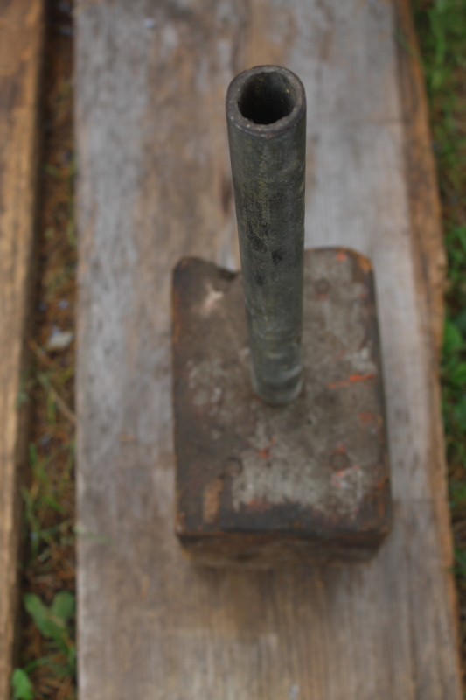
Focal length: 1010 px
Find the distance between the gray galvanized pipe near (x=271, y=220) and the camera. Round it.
Roughly 34 cm.
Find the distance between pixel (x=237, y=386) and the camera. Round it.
Roughly 49 cm.
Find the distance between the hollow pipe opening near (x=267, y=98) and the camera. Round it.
Roughly 34 cm.
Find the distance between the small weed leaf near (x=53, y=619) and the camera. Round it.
Roughly 56 cm.
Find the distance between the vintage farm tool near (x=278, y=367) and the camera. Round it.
Roughly 44 cm.
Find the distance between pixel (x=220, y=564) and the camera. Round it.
Roughly 52 cm.
